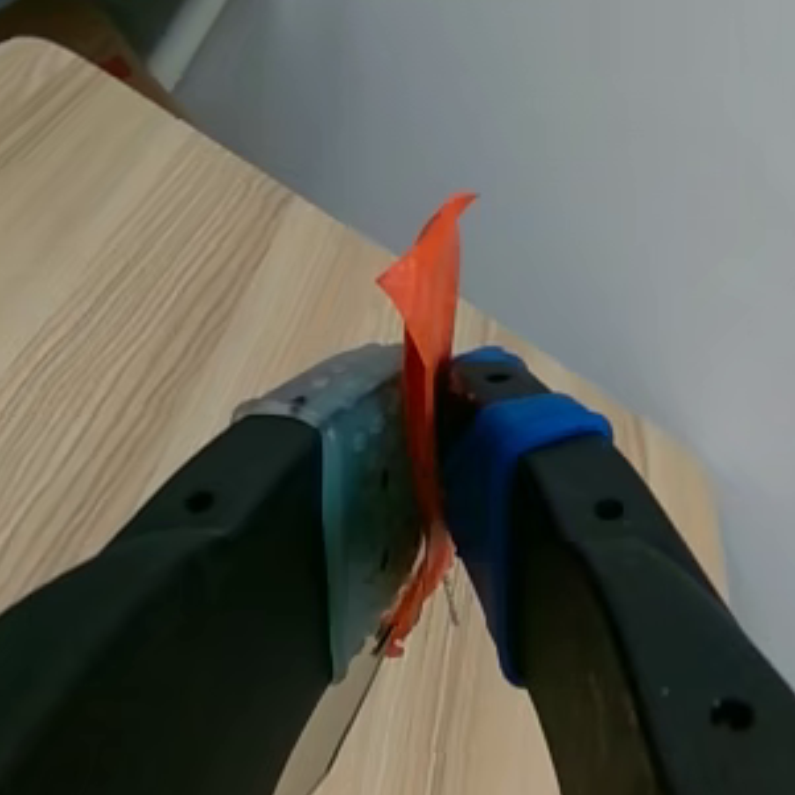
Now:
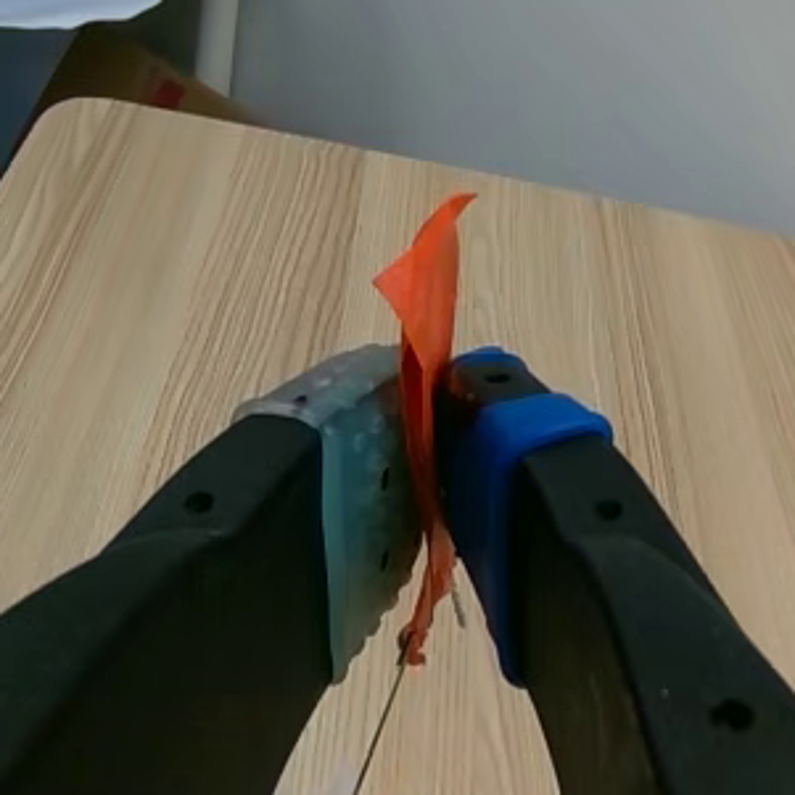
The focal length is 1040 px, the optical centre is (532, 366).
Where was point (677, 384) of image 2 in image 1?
hidden
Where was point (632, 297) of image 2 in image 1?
hidden
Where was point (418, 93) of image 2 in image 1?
[353, 162]
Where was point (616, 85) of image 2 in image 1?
[535, 225]
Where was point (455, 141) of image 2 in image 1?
[370, 217]
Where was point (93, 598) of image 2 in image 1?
on the gripper
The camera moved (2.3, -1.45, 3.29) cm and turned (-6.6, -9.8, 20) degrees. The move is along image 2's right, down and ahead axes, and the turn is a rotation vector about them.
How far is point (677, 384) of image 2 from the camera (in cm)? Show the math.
Same point in image 1: hidden, so can't triangulate
Estimated depth: about 61.5 cm
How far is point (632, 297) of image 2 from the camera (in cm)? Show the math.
Same point in image 1: hidden, so can't triangulate
Estimated depth: about 66.7 cm
